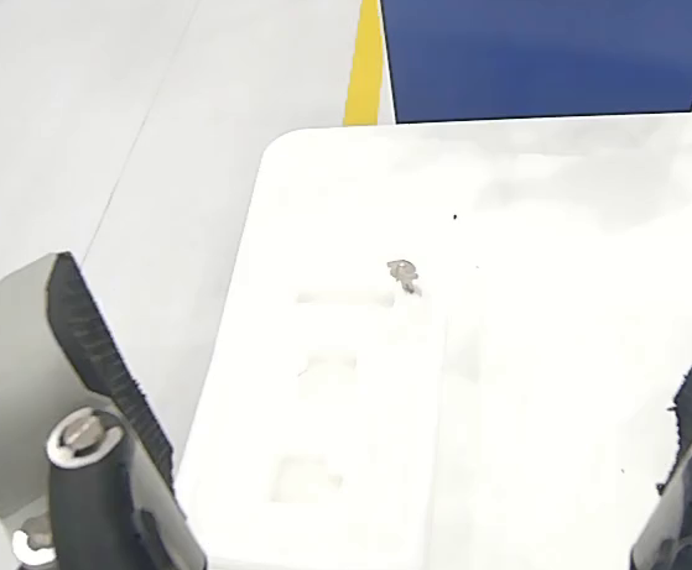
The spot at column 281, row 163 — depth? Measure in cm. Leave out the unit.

74.4

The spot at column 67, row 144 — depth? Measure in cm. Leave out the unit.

185.9

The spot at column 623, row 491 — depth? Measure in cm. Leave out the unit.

44.8

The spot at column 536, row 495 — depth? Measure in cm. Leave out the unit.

46.0

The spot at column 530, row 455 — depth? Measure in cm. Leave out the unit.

47.9

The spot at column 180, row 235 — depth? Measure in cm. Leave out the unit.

156.9

